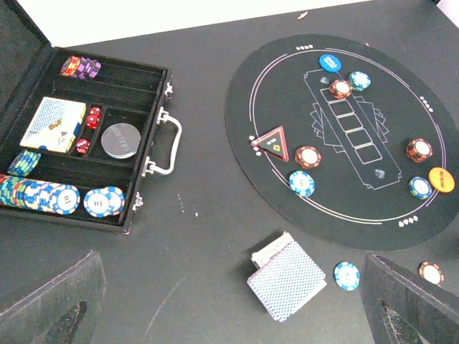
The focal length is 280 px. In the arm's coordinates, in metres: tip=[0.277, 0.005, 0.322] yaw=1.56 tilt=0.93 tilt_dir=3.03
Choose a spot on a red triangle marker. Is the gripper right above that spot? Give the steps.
Red triangle marker: pixel (275, 142)
Where the gripper would land: (199, 305)
Offset right in the picture ≈ 0.117 m
Offset up in the picture ≈ 0.261 m
Picture right, in the arm's axes = (cos(yaw), sin(yaw)) = (cos(1.56), sin(1.56)) = (0.011, 1.000)
Picture up, in the arm's axes = (-sin(yaw), cos(yaw)) = (-1.000, 0.011)
Move = offset right × picture right + offset up × picture up = 0.117 × (0.011, 1.000) + 0.261 × (-1.000, 0.011) = (-0.260, 0.120) m
Goal = tip + move = (0.277, 0.005) + (-0.260, 0.120) = (0.017, 0.125) m
Distance to move = √((-0.260)² + 0.120²) = 0.286 m
Lined up (within 0.02 m)? 0.286 ≥ 0.02, so no
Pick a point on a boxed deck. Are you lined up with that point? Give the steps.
Boxed deck: pixel (54, 123)
Where the gripper would land: (199, 305)
Offset right in the picture ≈ -0.240 m
Offset up in the picture ≈ 0.247 m
Picture right, in the arm's axes = (cos(yaw), sin(yaw)) = (cos(1.56), sin(1.56)) = (0.011, 1.000)
Picture up, in the arm's axes = (-sin(yaw), cos(yaw)) = (-1.000, 0.011)
Move = offset right × picture right + offset up × picture up = -0.240 × (0.011, 1.000) + 0.247 × (-1.000, 0.011) = (-0.250, -0.237) m
Goal = tip + move = (0.277, 0.005) + (-0.250, -0.237) = (0.027, -0.232) m
Distance to move = √((-0.250)² + (-0.237)²) = 0.344 m
Lined up (within 0.02 m)? 0.344 ≥ 0.02, so no
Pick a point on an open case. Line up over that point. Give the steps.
Open case: pixel (154, 93)
Where the gripper would land: (199, 305)
Offset right in the picture ≈ -0.096 m
Offset up in the picture ≈ 0.322 m
Picture right, in the arm's axes = (cos(yaw), sin(yaw)) = (cos(1.56), sin(1.56)) = (0.011, 1.000)
Picture up, in the arm's axes = (-sin(yaw), cos(yaw)) = (-1.000, 0.011)
Move = offset right × picture right + offset up × picture up = -0.096 × (0.011, 1.000) + 0.322 × (-1.000, 0.011) = (-0.323, -0.092) m
Goal = tip + move = (0.277, 0.005) + (-0.323, -0.092) = (-0.046, -0.087) m
Distance to move = √((-0.323)² + (-0.092)²) = 0.336 m
Lined up already (within 0.02 m)? 0.336 ≥ 0.02, so no
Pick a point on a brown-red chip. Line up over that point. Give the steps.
Brown-red chip: pixel (307, 156)
Where the gripper would land: (199, 305)
Offset right in the picture ≈ 0.168 m
Offset up in the picture ≈ 0.233 m
Picture right, in the arm's axes = (cos(yaw), sin(yaw)) = (cos(1.56), sin(1.56)) = (0.011, 1.000)
Picture up, in the arm's axes = (-sin(yaw), cos(yaw)) = (-1.000, 0.011)
Move = offset right × picture right + offset up × picture up = 0.168 × (0.011, 1.000) + 0.233 × (-1.000, 0.011) = (-0.231, 0.171) m
Goal = tip + move = (0.277, 0.005) + (-0.231, 0.171) = (0.046, 0.176) m
Distance to move = √((-0.231)² + 0.171²) = 0.287 m
Lined up already (within 0.02 m)? 0.287 ≥ 0.02, so no
